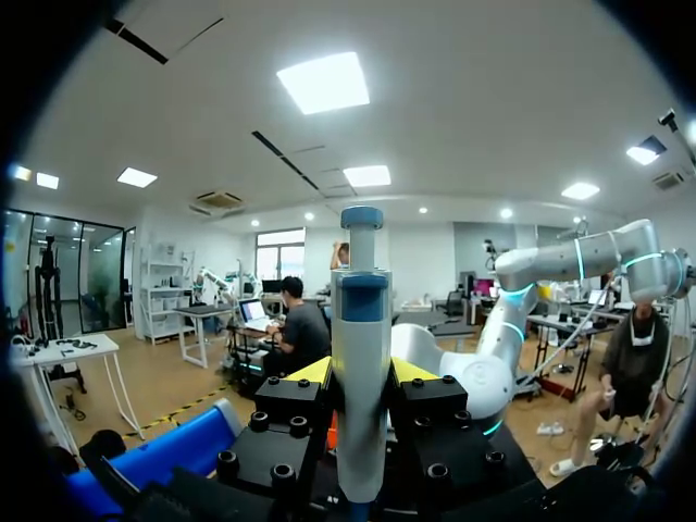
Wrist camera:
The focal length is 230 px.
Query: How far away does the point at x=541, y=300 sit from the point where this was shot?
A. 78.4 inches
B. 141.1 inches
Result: B.
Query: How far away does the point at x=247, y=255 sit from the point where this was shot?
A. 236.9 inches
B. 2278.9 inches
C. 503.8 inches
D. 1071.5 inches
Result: A.
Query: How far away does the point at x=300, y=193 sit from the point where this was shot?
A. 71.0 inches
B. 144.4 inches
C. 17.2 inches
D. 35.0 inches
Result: B.
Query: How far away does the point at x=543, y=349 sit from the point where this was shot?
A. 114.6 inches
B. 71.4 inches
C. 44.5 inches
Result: B.
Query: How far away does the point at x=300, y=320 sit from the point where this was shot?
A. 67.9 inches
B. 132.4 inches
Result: A.
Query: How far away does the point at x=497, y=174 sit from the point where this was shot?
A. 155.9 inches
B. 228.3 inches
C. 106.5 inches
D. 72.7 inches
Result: C.
